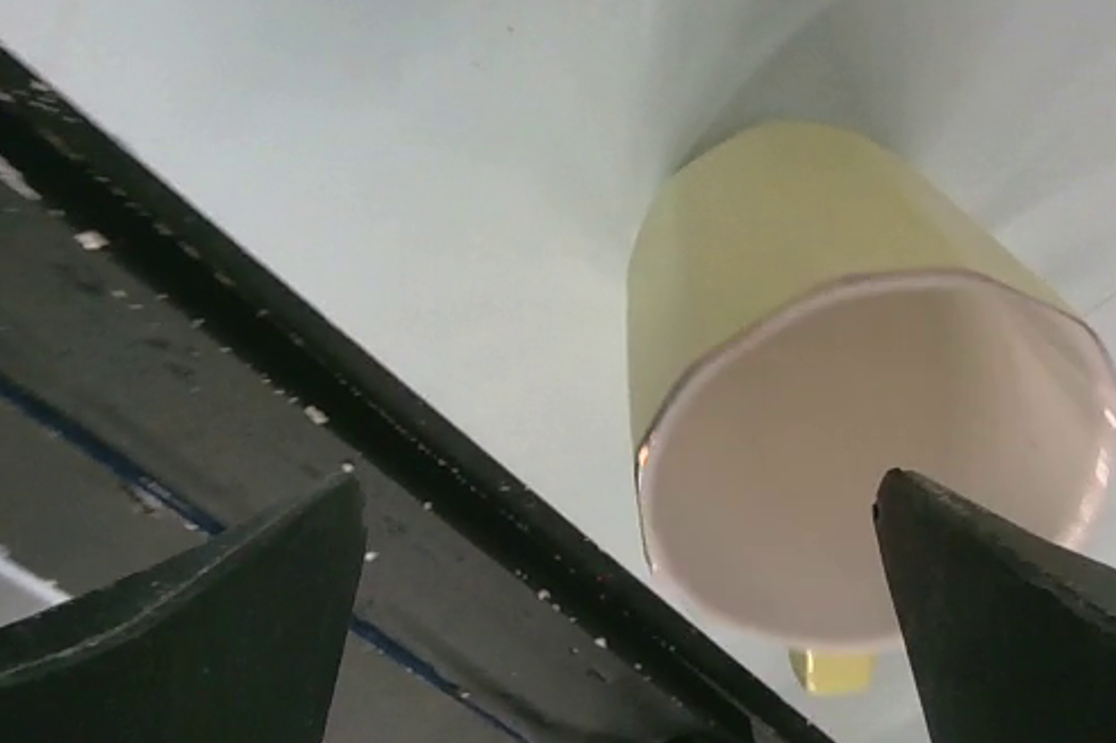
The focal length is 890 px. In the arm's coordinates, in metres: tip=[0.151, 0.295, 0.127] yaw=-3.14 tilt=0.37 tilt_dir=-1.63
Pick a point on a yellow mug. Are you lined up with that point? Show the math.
Yellow mug: pixel (769, 246)
Where the gripper would land: (602, 237)
Offset right in the image ≈ 0.028 m
Offset up in the image ≈ 0.033 m
Image right, in the arm's axes = (cos(yaw), sin(yaw)) = (cos(-3.14), sin(-3.14)) = (-1.000, -0.002)
Image up, in the arm's axes = (-sin(yaw), cos(yaw)) = (0.002, -1.000)
Move = offset right × image right + offset up × image up = 0.028 × (-1.000, -0.002) + 0.033 × (0.002, -1.000) = (-0.028, -0.033) m
Goal = tip + move = (0.151, 0.295) + (-0.028, -0.033) = (0.123, 0.262) m
Length of the move = √((-0.028)² + (-0.033)²) = 0.043 m
Lined up (within 0.02 m)? 0.043 ≥ 0.02, so no
